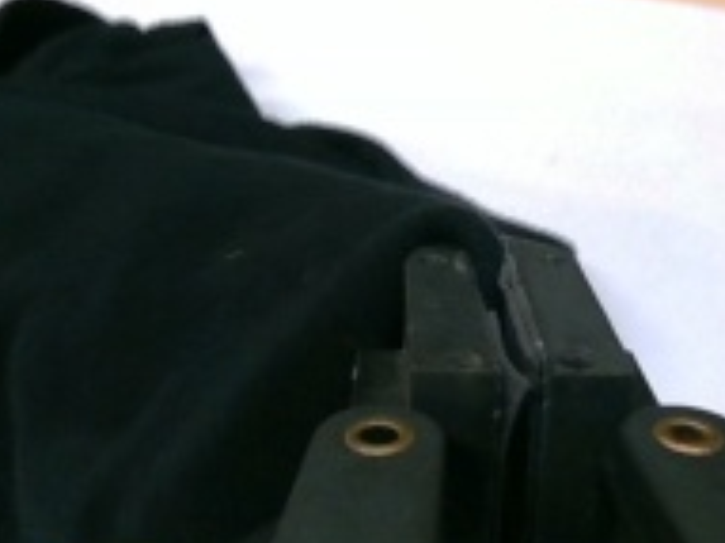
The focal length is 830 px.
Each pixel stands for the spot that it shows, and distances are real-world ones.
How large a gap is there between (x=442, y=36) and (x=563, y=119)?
73 millimetres

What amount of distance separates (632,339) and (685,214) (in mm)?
56

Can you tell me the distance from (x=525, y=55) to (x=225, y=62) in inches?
4.67

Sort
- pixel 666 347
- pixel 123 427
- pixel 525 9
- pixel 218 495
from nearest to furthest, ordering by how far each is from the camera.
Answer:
pixel 218 495, pixel 123 427, pixel 666 347, pixel 525 9

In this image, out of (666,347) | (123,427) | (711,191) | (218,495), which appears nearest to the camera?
(218,495)

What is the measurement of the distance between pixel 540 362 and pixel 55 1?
0.295 m

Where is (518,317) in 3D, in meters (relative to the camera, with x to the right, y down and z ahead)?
(0.018, 0.005, 0.094)

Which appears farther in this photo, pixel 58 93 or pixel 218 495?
pixel 58 93

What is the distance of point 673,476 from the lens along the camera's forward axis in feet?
0.215

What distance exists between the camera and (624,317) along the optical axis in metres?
0.225

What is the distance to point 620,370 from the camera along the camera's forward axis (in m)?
0.078

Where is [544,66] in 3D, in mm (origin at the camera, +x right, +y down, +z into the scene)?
(71, -79, 314)

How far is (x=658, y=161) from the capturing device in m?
0.270

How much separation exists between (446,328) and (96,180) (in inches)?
5.94

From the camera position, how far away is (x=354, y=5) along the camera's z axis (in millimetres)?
360

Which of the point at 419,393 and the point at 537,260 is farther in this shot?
the point at 537,260

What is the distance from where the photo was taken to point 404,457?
2.72 inches

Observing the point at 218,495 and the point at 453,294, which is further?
the point at 218,495

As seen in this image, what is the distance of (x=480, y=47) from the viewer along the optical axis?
0.328 m

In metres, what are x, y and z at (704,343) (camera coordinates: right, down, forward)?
(0.092, 0.019, 0.216)

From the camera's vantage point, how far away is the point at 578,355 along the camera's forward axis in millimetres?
81

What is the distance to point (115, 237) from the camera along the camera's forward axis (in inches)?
7.92

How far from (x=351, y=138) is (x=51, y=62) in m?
0.125
